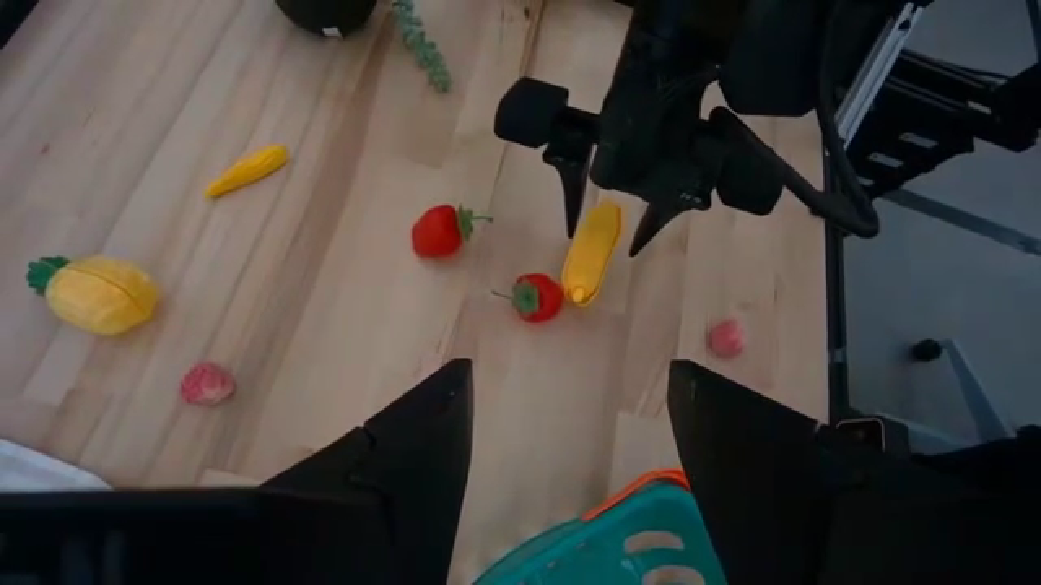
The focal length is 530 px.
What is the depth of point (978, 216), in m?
1.92
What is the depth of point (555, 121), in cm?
34.3
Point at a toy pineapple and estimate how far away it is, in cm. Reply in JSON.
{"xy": [103, 294], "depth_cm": 32.1}
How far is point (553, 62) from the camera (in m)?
0.53
